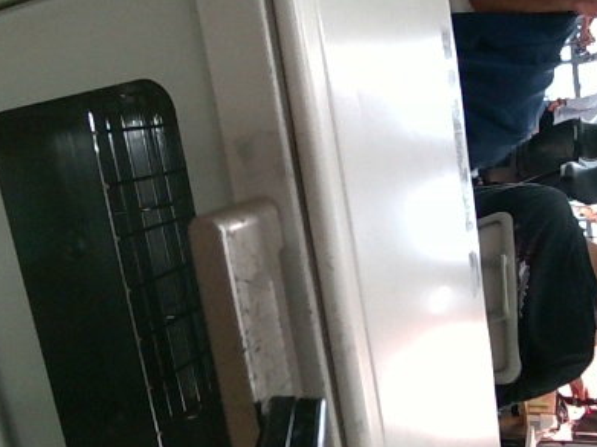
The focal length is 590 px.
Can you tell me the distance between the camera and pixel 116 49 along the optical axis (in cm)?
19.0

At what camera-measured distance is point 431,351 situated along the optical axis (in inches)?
9.51

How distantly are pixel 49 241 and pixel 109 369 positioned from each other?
5.4 cm

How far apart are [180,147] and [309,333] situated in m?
0.070

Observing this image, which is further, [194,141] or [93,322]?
[93,322]

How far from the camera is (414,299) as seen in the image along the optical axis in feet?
0.738

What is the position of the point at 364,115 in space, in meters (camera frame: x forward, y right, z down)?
(0.192, 0.022, -0.036)

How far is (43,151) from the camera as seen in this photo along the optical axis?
21.8cm

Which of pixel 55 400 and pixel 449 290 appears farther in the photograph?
pixel 449 290

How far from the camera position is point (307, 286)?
170 mm

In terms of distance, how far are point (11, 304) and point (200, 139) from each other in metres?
0.125

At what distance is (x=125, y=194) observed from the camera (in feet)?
0.677

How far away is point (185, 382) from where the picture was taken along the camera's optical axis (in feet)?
0.705

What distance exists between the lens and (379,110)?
20.6cm

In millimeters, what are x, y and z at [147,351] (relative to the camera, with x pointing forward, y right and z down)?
(219, -55, 47)

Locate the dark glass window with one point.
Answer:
(92, 281)

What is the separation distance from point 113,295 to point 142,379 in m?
0.033

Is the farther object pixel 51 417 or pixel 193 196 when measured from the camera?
pixel 51 417

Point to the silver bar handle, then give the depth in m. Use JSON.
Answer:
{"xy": [248, 310], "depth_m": 0.156}
